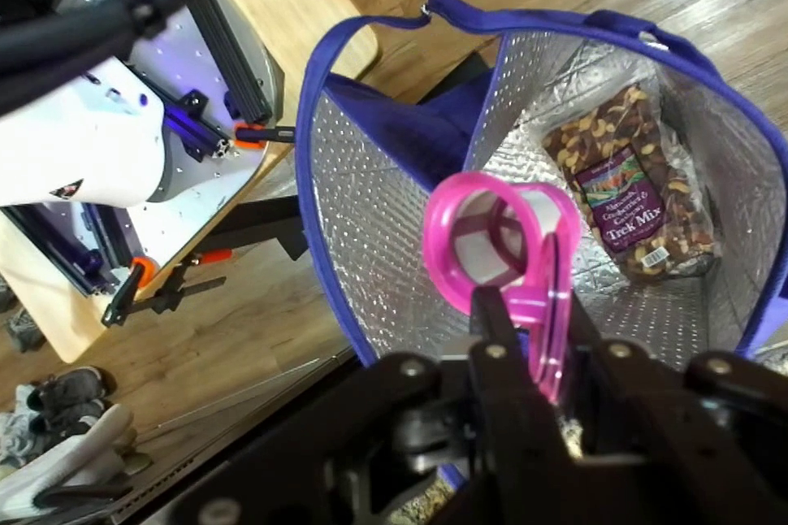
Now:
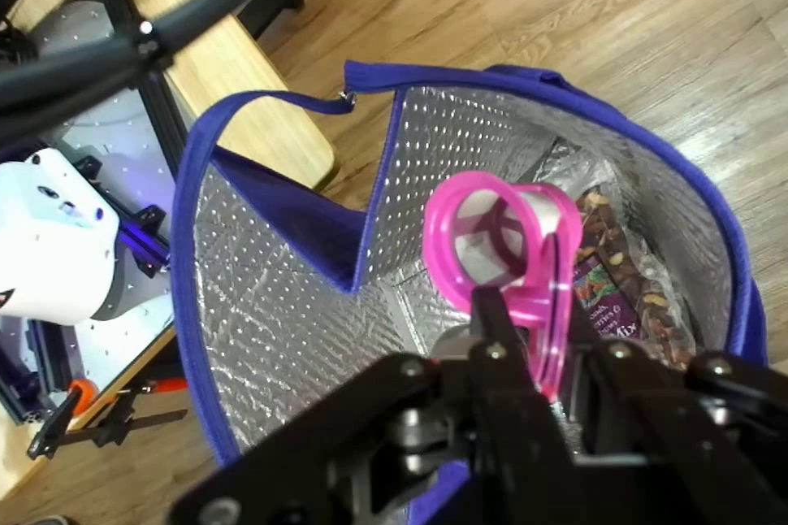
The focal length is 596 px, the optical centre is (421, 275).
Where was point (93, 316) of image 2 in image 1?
[148, 199]
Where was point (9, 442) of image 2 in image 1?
[76, 311]
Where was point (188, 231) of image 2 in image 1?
[309, 156]
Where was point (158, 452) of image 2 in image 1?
[178, 309]
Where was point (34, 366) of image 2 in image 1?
[93, 245]
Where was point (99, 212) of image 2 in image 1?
[143, 98]
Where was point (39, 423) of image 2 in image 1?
[106, 296]
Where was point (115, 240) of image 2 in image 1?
[162, 125]
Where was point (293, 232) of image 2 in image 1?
[396, 151]
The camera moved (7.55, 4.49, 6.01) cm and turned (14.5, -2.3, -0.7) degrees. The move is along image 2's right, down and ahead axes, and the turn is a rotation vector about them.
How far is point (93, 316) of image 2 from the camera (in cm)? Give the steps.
Same point in image 1: (148, 199)
Lens distortion: small
Corrected for the turn = (148, 199) rotated by (-14.5, 2.3, 0.7) degrees = (177, 348)
Disparity in x = 177 - 93 = 84 px
Pixels from centre = 177 - 421 = -244 px
Depth = (focal length · move right - pixels from centre · move ahead) / disparity = (596 · 7.55 - (-244) · 6.01) / 84 = (4499.8 - (-1466.44)) / 84 = 5966.24 / 84 = 71.0 cm
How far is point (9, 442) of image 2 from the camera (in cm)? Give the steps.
Same point in image 1: (76, 311)
Lens distortion: small
Corrected for the turn = (76, 311) rotated by (-14.5, 2.3, 0.7) degrees = (91, 461)
Disparity in x = 91 - 9 = 82 px
Pixels from centre = 91 - 421 = -330 px
Depth = (focal length · move right - pixels from centre · move ahead) / disparity = (596 · 7.55 - (-330) · 6.01) / 82 = (4499.8 - (-1983.3)) / 82 = 6483.1 / 82 = 79.1 cm
